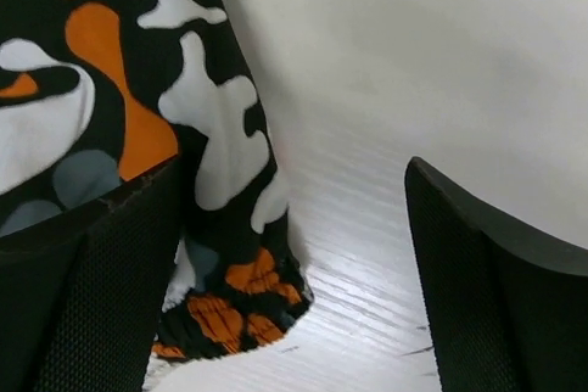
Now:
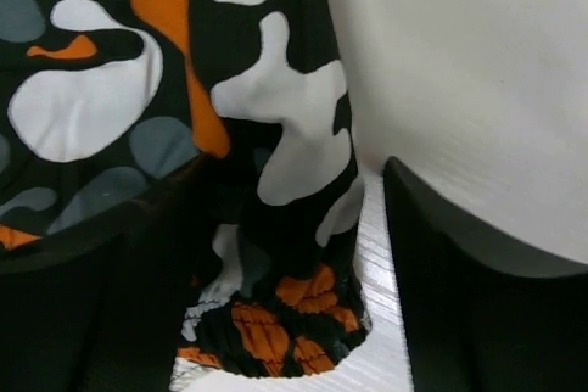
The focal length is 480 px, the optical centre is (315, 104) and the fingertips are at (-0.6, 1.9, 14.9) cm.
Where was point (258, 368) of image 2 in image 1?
[218, 349]
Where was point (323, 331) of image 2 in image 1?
[270, 306]
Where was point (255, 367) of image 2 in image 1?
[214, 349]
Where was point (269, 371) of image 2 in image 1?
[228, 350]
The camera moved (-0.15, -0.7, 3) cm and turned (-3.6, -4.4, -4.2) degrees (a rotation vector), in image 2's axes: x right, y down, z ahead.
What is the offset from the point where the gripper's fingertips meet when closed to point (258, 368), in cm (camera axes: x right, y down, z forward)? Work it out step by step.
Same point in image 1: (218, 349)
Lens distortion: small
With the camera's turn undone = (218, 349) rotated by (3.6, 4.4, 4.2) degrees = (242, 303)
Parallax in y = 303 - 368 = -65 px
Pixels from centre = 303 - 104 = 199 px
Depth = (focal length × move down - pixels from centre × move ahead) / parallax = (480 × (-0.7) - 199 × 3) / (-65) = (-336 - 597) / (-65) = -933 / (-65) = 14.4 cm
Right of the camera = (x - centre x) × depth / focal length = (258 - 315) × 14.4 / 480 = -1.7 cm
Down from the camera = (y - centre y) × depth / focal length = (368 - 104) × 14.4 / 480 = 7.9 cm
From the fingertips = (right, down, depth) - fingertips = (-1.7, 7.9, 14.4) - (-0.6, 1.9, 14.9) = (-1.1, 6.0, -0.5) cm
Between the fingers? no
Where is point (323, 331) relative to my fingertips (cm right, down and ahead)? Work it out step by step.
Same point in image 1: (270, 306)
Lens distortion: small
With the camera's turn undone = (270, 306) rotated by (3.6, 4.4, 4.2) degrees = (294, 268)
Parallax in y = 268 - 331 = -63 px
Pixels from centre = 268 - 104 = 164 px
Depth = (focal length × move down - pixels from centre × move ahead) / parallax = (480 × (-0.7) - 164 × 3) / (-63) = (-336 - 492) / (-63) = -828 / (-63) = 13.1 cm
Right of the camera = (x - centre x) × depth / focal length = (323 - 315) × 13.1 / 480 = 0.2 cm
Down from the camera = (y - centre y) × depth / focal length = (331 - 104) × 13.1 / 480 = 6.2 cm
From the fingertips = (right, down, depth) - fingertips = (0.2, 6.2, 13.1) - (-0.6, 1.9, 14.9) = (0.8, 4.3, -1.8) cm
Between the fingers? maybe
